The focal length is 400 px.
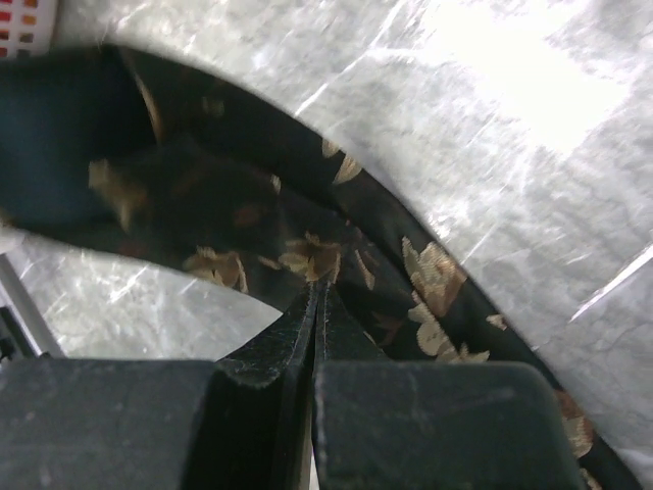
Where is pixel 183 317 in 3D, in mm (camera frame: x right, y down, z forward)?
(-92, 45, 242)

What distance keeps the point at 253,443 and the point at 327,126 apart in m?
0.132

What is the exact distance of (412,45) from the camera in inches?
5.36

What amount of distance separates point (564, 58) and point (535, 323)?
8.0 centimetres

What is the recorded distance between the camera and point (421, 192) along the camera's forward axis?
0.471ft

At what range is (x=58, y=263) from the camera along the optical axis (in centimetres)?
33.3

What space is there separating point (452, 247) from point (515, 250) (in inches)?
0.82

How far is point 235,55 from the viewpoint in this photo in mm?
182

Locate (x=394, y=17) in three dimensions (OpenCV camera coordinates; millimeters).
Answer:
(21, -78, 138)

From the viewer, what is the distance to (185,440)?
0.100 feet

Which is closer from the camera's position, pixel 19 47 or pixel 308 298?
pixel 308 298

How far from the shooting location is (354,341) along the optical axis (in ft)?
0.294

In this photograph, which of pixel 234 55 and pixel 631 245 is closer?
pixel 631 245

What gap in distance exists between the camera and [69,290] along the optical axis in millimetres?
330

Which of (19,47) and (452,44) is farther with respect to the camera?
(19,47)

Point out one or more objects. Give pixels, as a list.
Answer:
- tie [429,286]

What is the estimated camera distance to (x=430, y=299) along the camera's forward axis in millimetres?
143

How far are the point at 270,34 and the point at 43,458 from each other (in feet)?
0.571
